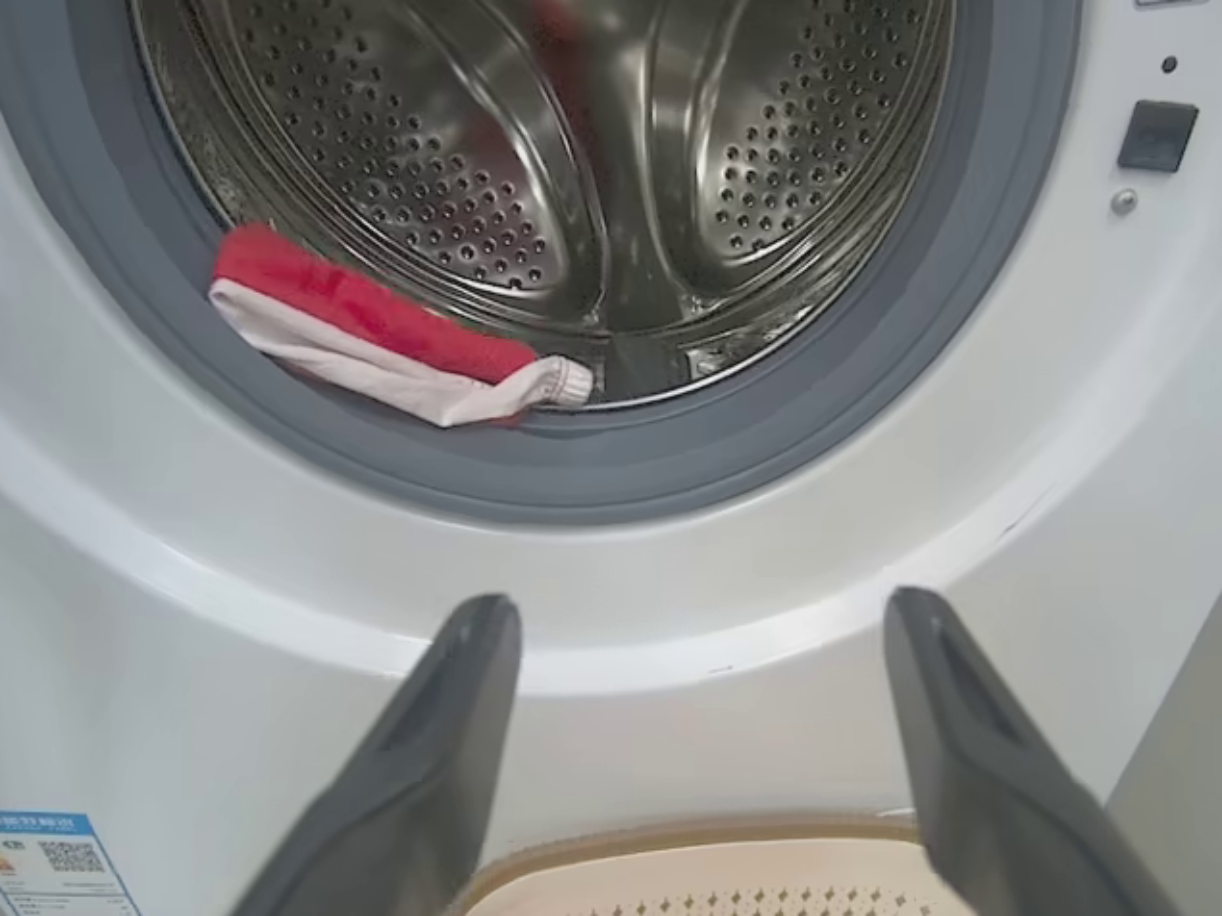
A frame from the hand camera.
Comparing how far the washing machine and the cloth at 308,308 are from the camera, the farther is the washing machine.
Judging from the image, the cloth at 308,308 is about 13.6 centimeters long.
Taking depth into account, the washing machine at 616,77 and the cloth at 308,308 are 29.2 centimeters apart.
